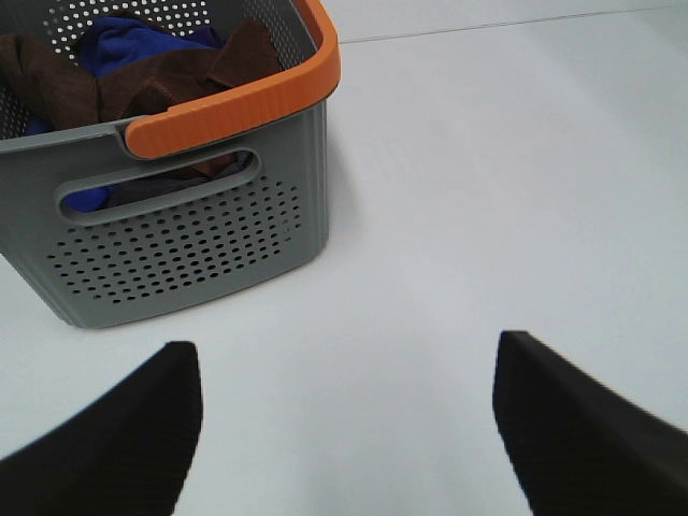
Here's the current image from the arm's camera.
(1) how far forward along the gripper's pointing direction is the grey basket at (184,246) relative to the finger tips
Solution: 24.5 centimetres.
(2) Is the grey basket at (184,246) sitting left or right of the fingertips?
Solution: Confirmed: left.
